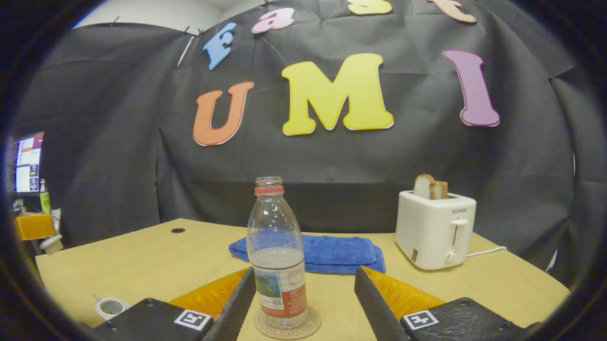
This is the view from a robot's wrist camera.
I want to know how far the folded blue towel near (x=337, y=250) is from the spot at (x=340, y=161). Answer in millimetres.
roughly 278mm

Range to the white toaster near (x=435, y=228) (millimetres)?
roughly 291mm

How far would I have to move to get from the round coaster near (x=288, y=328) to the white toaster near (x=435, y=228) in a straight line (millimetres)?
roughly 301mm

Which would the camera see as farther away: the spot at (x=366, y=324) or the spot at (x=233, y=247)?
the spot at (x=233, y=247)

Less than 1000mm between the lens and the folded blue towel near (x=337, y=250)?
yes

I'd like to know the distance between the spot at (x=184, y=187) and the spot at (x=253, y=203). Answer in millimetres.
roughly 420mm

